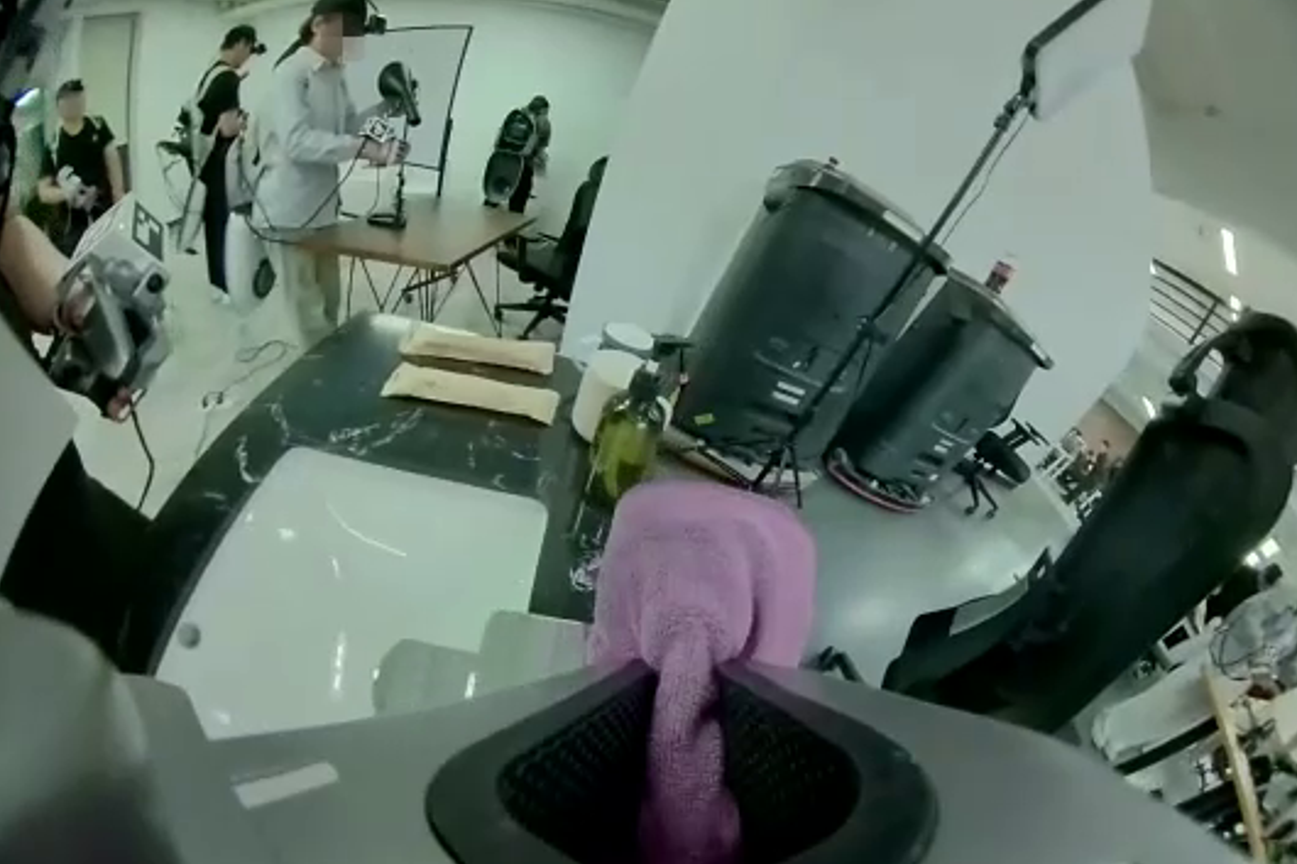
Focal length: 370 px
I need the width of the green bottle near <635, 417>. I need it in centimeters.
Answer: 6 cm
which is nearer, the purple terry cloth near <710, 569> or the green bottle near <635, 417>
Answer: The purple terry cloth
